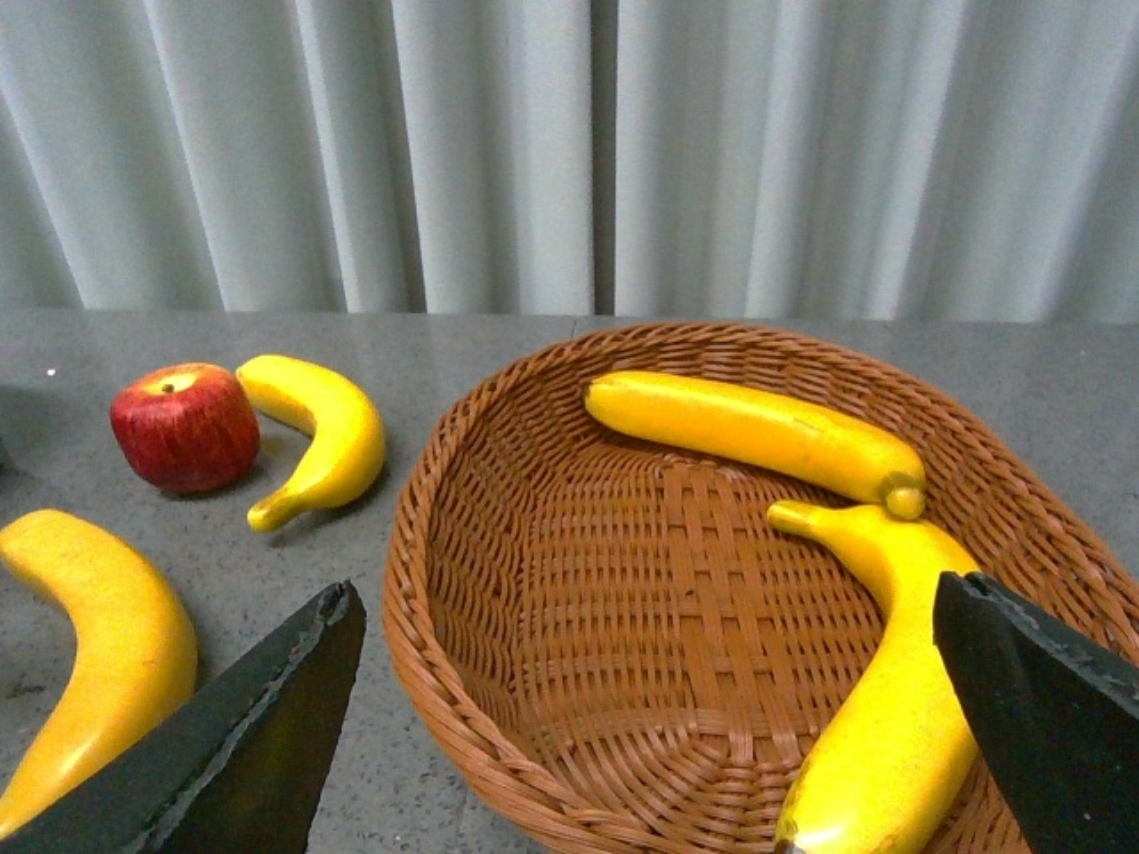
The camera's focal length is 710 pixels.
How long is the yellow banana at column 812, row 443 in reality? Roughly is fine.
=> 7 inches
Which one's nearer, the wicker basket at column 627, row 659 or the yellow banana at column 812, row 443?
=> The wicker basket
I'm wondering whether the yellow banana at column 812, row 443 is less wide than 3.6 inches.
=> Yep
